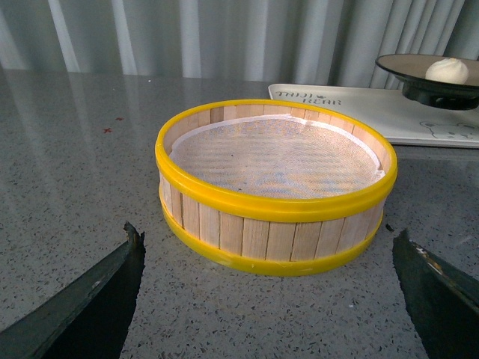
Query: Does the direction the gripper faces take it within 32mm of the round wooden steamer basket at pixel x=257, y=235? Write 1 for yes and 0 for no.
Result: 0
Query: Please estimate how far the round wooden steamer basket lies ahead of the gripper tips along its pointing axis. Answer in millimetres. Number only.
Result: 81
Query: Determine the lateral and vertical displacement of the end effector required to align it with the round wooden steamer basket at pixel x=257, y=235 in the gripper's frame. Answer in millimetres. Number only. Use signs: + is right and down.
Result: [3, 62]
